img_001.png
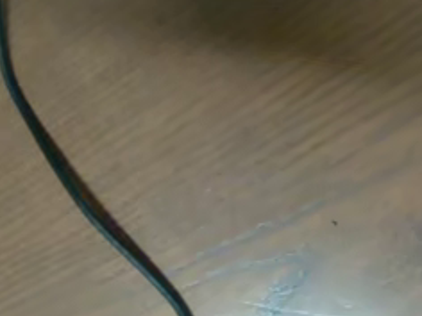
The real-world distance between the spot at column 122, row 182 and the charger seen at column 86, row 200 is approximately 0.02 metres.
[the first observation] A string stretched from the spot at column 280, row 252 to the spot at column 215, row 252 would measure 0.03 metres.
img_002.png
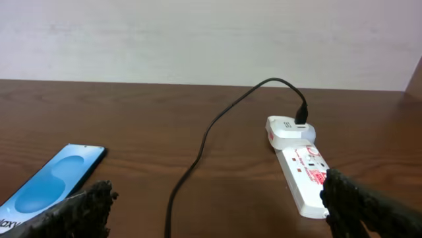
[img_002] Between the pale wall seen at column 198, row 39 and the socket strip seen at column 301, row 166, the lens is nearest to the socket strip.
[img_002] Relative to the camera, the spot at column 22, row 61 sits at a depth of 0.60 metres.
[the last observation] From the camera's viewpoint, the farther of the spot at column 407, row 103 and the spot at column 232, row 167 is the spot at column 407, row 103.
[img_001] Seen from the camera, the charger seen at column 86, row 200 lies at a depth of 0.27 metres.
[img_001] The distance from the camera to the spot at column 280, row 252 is 0.25 metres.
